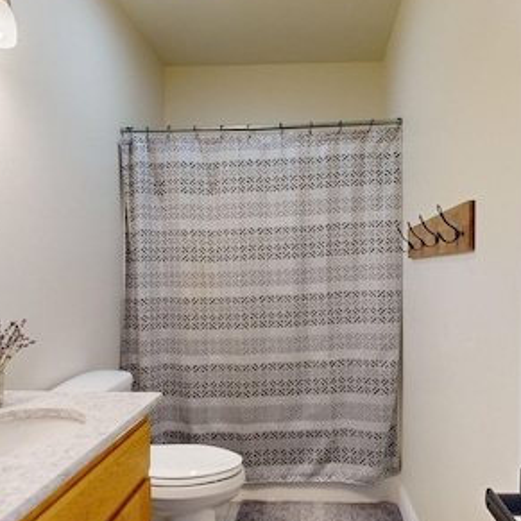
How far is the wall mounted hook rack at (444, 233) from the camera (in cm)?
169.3
